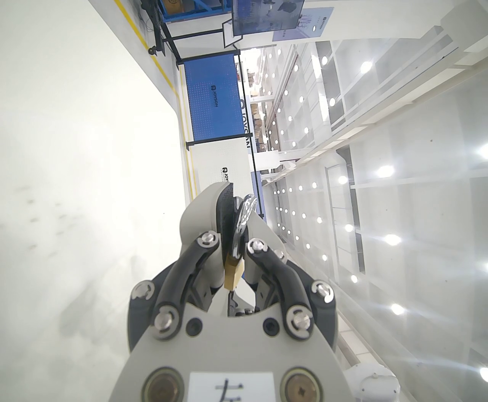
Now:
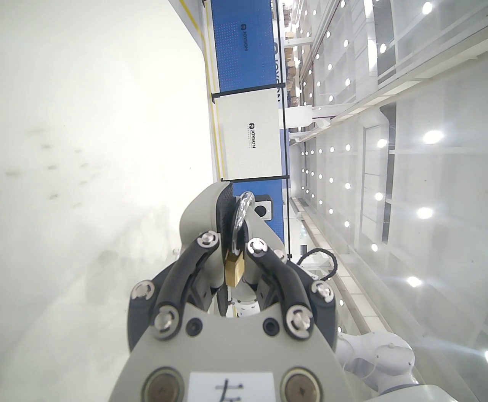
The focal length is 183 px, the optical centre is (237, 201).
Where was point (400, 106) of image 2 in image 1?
[353, 147]
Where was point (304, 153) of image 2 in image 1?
[276, 192]
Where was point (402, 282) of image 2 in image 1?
[386, 310]
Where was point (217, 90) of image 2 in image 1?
[191, 139]
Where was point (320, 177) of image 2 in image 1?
[293, 214]
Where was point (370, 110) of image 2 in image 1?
[328, 153]
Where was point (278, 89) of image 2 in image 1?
[247, 137]
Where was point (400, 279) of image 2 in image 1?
[384, 306]
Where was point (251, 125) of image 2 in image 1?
[224, 169]
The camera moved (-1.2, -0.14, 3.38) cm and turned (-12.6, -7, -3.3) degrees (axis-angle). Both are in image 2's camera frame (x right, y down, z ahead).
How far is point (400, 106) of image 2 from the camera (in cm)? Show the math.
Same point in image 1: (353, 147)
Lens distortion: too large to triangulate
Depth ≈ 503.7 cm
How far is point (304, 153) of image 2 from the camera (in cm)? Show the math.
Same point in image 1: (276, 192)
Lens distortion: small
Corrected for the turn = (276, 192) rotated by (12.6, 7, 3.3) degrees = (304, 153)
Disparity in x = 304 - 304 = 0 px, too small to triangulate
Depth ≈ 881.2 cm
